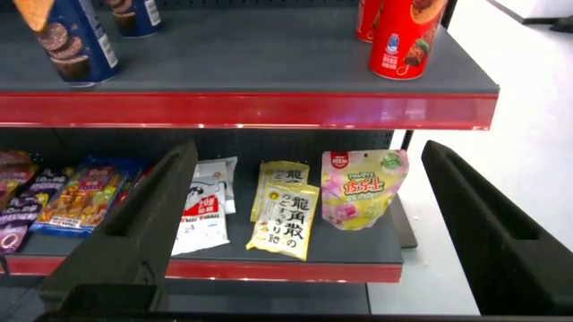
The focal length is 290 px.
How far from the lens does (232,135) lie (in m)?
0.781

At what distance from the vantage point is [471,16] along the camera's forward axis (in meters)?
2.915

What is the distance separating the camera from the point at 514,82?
2.151m

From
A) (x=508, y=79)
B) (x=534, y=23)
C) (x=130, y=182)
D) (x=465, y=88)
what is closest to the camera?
(x=465, y=88)

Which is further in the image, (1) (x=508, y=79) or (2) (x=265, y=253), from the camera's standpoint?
(1) (x=508, y=79)

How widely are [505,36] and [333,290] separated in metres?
2.893

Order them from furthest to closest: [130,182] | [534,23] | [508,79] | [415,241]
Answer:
1. [534,23]
2. [508,79]
3. [415,241]
4. [130,182]

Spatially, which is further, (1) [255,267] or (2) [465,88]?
(1) [255,267]

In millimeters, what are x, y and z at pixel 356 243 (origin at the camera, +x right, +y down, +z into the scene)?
(155, 181, 661)

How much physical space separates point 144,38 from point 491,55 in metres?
2.816

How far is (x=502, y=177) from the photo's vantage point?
60.97 inches

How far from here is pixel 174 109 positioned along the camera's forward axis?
1.091 ft

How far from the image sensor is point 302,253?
24.67 inches

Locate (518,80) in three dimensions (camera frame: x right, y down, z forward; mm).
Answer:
(1687, -600, 2158)

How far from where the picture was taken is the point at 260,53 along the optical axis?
0.396 meters

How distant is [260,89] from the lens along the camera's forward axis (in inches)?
12.79

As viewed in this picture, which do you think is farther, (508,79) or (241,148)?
(508,79)

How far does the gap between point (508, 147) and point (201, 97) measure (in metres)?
1.949

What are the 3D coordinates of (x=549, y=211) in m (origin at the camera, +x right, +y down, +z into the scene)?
(1.255, 0.233, 1.425)

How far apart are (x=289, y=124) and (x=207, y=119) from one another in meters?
0.094

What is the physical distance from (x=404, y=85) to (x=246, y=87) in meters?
0.173

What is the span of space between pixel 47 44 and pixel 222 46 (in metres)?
0.199

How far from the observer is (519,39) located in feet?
8.549
